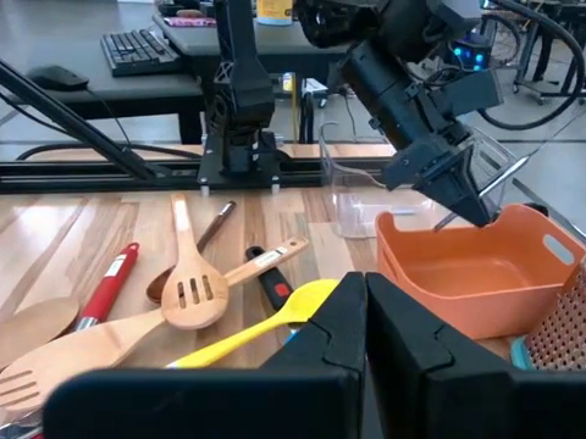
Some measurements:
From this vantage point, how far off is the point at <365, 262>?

~48.4 centimeters

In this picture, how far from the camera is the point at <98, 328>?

~36.1 centimeters

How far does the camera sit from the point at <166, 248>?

~50.6 centimeters

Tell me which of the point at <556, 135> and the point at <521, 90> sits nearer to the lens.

the point at <556, 135>

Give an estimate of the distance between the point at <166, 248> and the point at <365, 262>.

~24.7 centimeters

